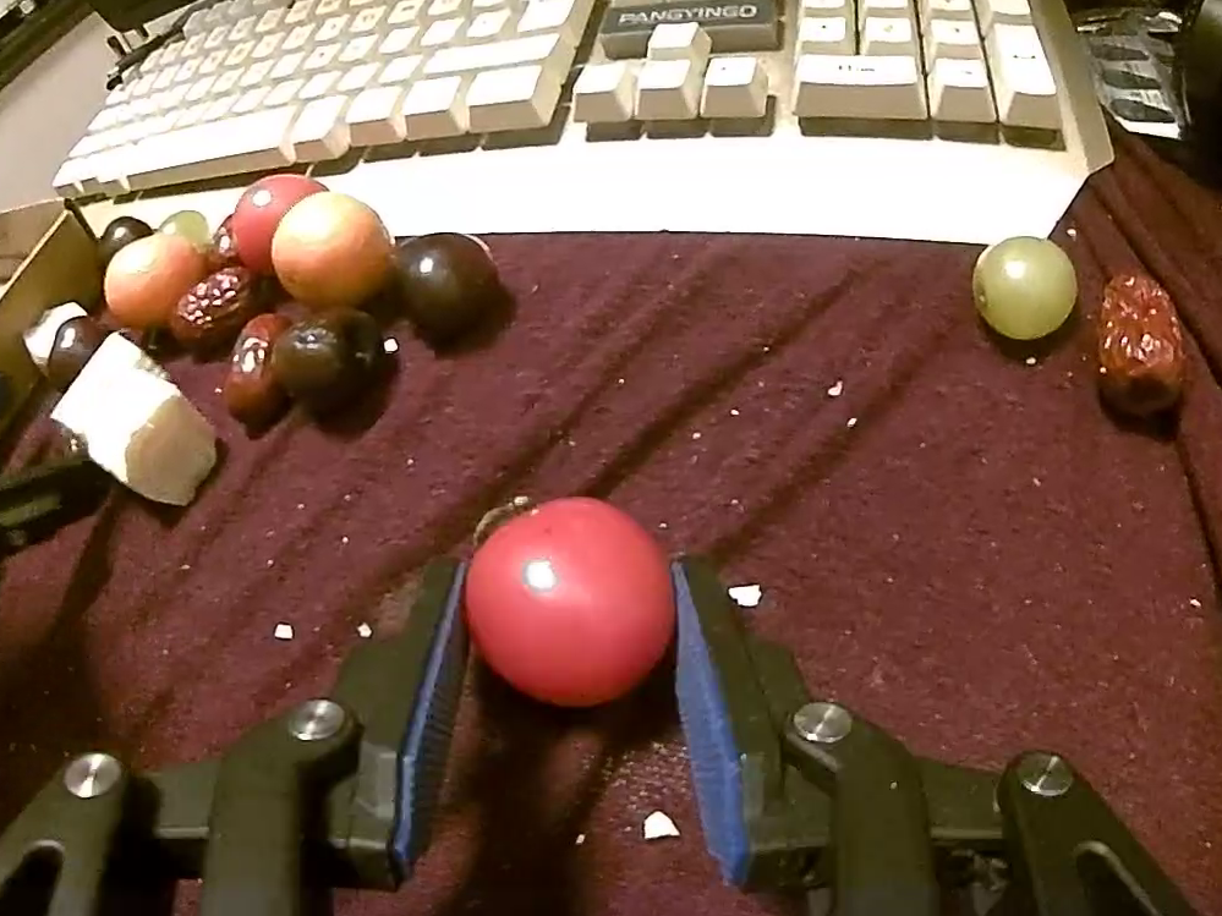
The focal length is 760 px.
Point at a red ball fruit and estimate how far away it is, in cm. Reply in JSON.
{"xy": [568, 593], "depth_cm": 10.6}
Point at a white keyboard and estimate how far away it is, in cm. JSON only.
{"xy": [560, 31], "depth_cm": 22.0}
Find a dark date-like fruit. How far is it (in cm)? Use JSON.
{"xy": [1138, 334], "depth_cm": 11.1}
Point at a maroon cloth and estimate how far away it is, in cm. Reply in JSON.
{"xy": [988, 566], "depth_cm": 11.2}
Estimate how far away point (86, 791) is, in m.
0.061
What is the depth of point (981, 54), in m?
0.162
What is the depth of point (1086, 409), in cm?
12.2
